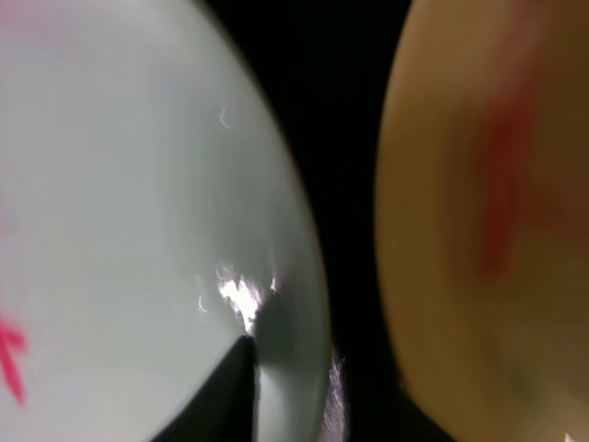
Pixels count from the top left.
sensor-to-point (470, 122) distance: 3 inches
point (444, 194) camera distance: 3 inches
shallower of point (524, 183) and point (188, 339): point (524, 183)
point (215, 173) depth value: 4 inches
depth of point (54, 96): 4 inches
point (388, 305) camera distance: 4 inches
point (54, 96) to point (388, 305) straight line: 4 inches
